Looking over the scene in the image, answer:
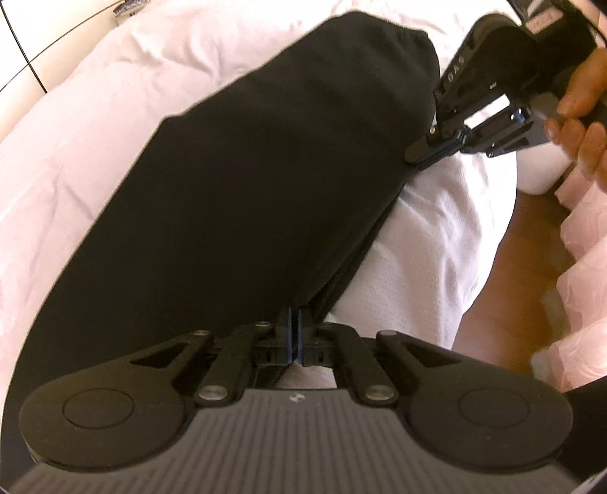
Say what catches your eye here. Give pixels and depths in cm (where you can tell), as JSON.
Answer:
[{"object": "white bed", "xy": [75, 159], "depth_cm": 35.0}, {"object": "long black garment", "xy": [243, 181], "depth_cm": 21.5}, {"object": "white mesh sheet", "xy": [428, 235]}]

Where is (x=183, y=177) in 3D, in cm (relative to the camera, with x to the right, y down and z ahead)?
(-9.8, -5.5, 22.0)

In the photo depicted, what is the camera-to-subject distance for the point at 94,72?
0.579m

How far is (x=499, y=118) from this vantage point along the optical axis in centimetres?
12.6

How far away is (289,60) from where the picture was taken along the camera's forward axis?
12.75 inches

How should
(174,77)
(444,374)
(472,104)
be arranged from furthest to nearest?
(174,77) → (472,104) → (444,374)

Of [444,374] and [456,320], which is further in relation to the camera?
[456,320]

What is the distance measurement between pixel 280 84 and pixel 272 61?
7.4 cm

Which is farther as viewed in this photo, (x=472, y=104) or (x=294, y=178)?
(x=294, y=178)

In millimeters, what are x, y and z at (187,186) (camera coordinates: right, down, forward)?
(-92, -46, 216)

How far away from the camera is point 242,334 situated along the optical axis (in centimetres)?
9.7

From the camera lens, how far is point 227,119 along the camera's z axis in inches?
9.92

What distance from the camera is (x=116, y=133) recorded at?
360 mm

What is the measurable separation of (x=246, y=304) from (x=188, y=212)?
0.088m

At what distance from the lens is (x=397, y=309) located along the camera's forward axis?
16.4 centimetres

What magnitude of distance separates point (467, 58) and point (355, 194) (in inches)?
4.89

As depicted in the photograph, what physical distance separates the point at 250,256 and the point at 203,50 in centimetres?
46.8

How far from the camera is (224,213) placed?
20.3 centimetres
